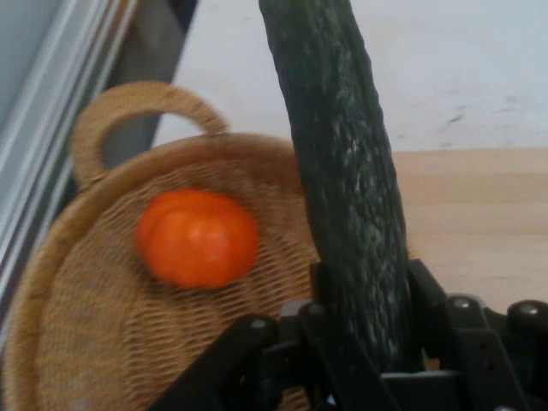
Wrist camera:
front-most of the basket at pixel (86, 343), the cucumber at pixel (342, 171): cucumber
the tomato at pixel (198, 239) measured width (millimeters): 81
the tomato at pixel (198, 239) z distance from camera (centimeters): 31.8
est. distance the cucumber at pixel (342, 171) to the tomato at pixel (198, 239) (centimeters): 17.4
